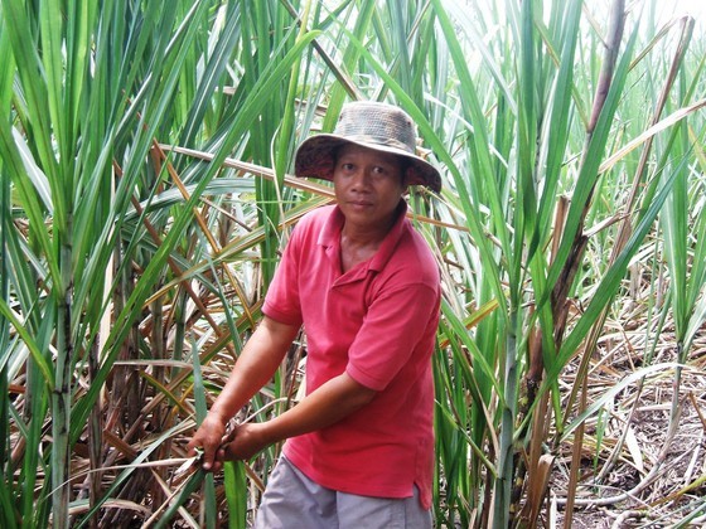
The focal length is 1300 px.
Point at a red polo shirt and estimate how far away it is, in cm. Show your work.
Location: (364, 349)
Edges: (337, 208), (385, 495)
Span in pixels = √((385 - 337)² + (495 - 208)²) = 291 px
Real span ≈ 66.9 cm
Distance = focal length × real span / span in pixels = 1300 × 66.9 / 291 = 298.9 cm
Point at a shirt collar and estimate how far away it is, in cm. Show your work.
Location: (386, 243)
Edges: (320, 233), (401, 236)
Span in pixels = √((401 - 320)² + (236 - 233)²) = 81 px
Real span ≈ 18.4 cm
Distance = focal length × real span / span in pixels = 1300 × 18.4 / 81 = 295.3 cm
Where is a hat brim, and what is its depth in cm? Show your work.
Location: (325, 160)
Edges: (296, 151), (438, 171)
Span in pixels = √((438 - 296)² + (171 - 151)²) = 143 px
Real span ≈ 33.2 cm
Distance = focal length × real span / span in pixels = 1300 × 33.2 / 143 = 301.8 cm
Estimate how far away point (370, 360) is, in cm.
283.0
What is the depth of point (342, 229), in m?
3.036
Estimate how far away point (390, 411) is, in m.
2.979
